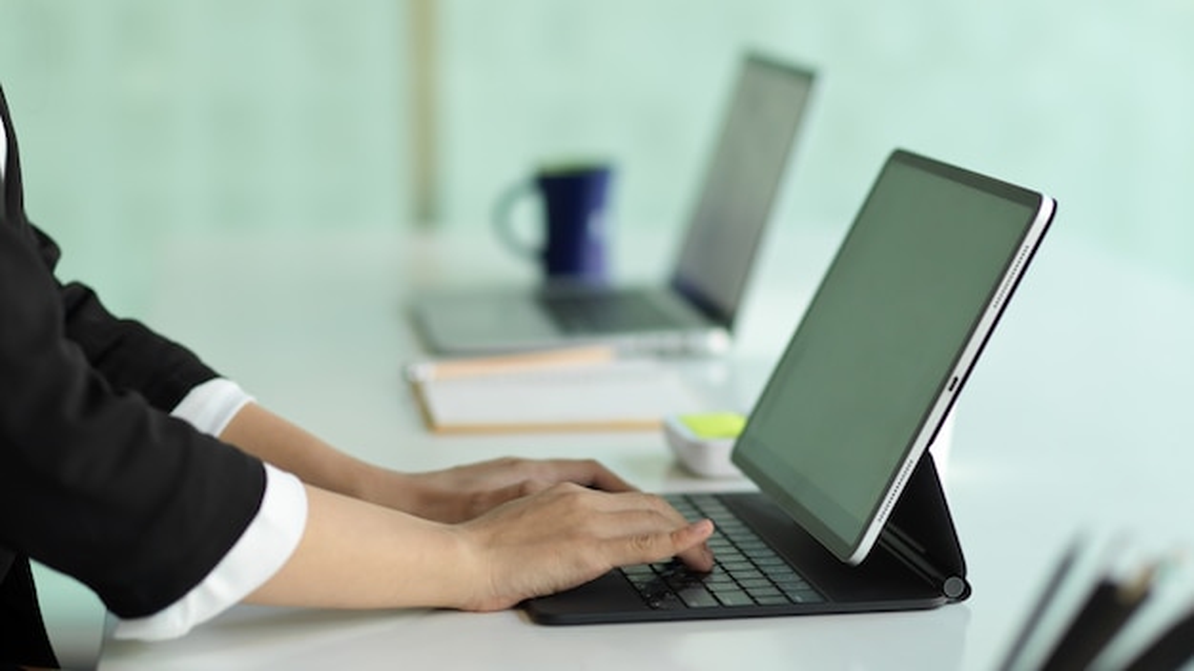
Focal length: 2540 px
**Question:** Jaw opening for the blue ceramic mug, in meters? Just the number.
**Answer:** 0.10

**Question:** How long does the white shirt cuff near (235,563) measure from end to end, in meters? Just the number.
**Answer:** 0.11

**Question:** Guess how far the white shirt cuff near (235,563) is from the lens. Measure in meters. Just the number.
**Answer:** 1.23

